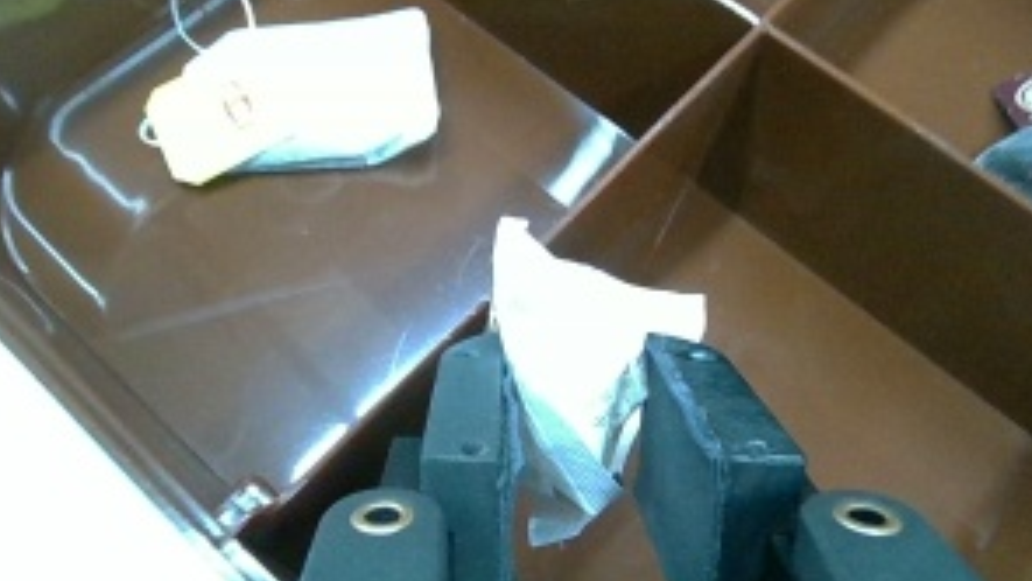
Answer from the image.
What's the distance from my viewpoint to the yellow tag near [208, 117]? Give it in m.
0.17 m.
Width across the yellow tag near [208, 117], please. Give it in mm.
26 mm.
